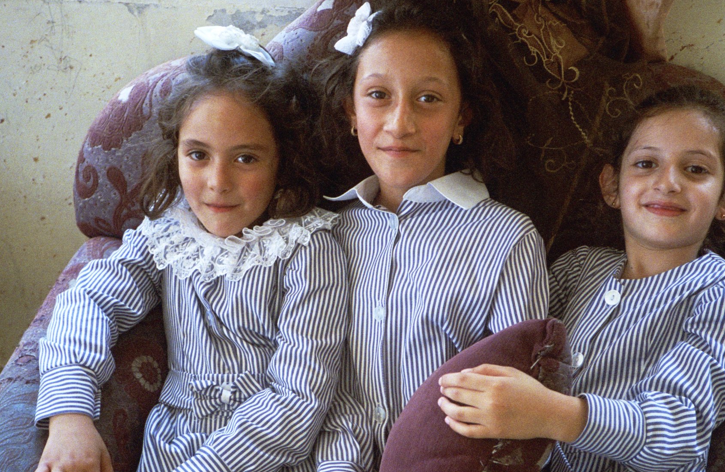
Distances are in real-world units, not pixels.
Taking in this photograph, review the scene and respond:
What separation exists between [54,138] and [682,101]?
4.44 feet

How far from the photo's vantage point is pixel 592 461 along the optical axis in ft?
3.56

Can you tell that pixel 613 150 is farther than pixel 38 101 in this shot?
No

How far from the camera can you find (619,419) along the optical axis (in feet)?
3.13

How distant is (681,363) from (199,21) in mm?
1193

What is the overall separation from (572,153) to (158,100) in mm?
752

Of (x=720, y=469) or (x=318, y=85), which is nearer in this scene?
(x=720, y=469)

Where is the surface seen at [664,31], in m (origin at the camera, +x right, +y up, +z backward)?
(0.58, 0.39, -1.45)

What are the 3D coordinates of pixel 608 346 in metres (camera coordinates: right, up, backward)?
(0.38, -0.17, -1.15)

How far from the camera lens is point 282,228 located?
1269 mm

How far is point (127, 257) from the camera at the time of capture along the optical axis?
130 cm

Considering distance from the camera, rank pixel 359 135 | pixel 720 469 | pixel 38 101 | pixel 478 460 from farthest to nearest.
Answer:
1. pixel 38 101
2. pixel 359 135
3. pixel 720 469
4. pixel 478 460

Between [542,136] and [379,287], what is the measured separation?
1.33 feet

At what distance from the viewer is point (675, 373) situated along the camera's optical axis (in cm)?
102

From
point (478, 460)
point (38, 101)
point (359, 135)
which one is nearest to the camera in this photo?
point (478, 460)

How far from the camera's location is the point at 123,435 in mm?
1156

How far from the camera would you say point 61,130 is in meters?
1.76

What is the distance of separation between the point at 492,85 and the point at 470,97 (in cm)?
4

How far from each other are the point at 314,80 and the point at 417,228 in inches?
13.5

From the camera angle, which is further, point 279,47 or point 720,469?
point 279,47

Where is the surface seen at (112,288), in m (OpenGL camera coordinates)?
(-0.42, -0.09, -1.26)

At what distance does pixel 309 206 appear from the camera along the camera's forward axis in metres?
1.31

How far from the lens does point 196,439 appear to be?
45.6 inches
